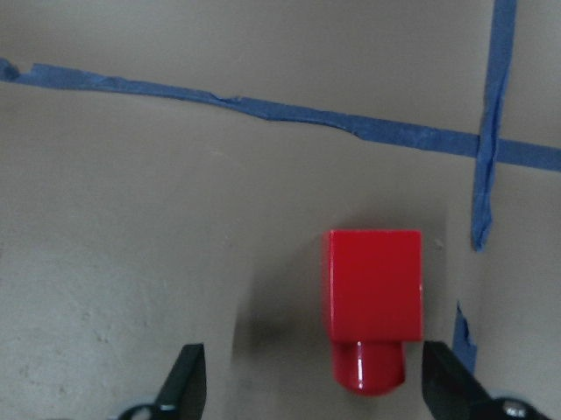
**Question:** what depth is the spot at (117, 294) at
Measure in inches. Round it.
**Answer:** In camera coordinates, the spot at (117, 294) has a depth of 7 in.

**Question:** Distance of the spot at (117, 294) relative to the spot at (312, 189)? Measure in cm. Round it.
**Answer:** The actual distance between the spot at (312, 189) and the spot at (117, 294) is close to 9 cm.

